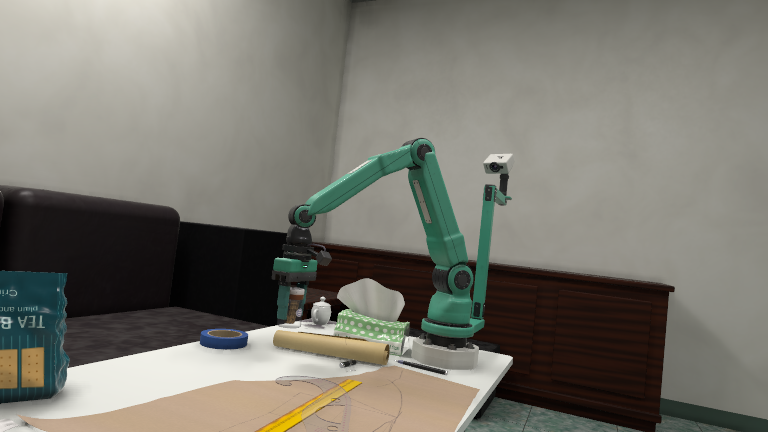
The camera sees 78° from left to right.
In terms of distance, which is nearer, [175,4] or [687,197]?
[175,4]

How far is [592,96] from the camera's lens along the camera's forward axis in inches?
116.36

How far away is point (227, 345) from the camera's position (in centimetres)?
112.5

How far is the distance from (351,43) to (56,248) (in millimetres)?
2680

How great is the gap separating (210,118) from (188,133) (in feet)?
0.559

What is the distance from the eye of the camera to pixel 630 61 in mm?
2889

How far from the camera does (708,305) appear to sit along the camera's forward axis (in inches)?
103.35

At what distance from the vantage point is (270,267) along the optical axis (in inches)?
86.53

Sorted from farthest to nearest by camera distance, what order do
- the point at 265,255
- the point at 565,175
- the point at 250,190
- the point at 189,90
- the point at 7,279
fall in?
the point at 565,175, the point at 250,190, the point at 189,90, the point at 265,255, the point at 7,279

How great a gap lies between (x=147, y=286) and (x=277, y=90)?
4.952 ft

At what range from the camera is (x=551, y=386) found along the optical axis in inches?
99.34

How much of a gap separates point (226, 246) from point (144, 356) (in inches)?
41.94

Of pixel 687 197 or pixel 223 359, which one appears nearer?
pixel 223 359

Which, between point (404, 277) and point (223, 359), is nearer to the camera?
point (223, 359)

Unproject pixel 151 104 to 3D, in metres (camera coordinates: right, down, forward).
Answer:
(-1.038, -0.498, 2.123)

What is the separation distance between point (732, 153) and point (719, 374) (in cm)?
121.4

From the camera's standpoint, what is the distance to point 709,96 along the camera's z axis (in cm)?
271.2

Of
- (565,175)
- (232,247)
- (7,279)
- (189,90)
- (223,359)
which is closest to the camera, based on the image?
(7,279)

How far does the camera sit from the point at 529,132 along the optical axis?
308.5 cm

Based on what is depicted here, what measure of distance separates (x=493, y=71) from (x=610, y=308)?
66.86 inches

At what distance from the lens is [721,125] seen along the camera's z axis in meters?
2.677

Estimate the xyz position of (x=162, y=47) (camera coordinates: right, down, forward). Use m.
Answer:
(-1.002, -0.762, 2.151)

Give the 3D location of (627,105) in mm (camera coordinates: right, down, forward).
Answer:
(1471, -668, 2874)
